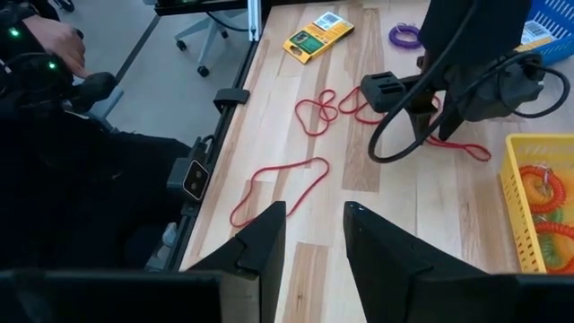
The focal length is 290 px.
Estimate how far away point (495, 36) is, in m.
0.204
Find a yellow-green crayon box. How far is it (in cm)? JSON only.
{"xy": [319, 35], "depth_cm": 51.3}
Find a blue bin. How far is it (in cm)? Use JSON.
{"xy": [559, 13], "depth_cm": 39.8}
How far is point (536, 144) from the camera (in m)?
0.299
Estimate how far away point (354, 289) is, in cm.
31.0
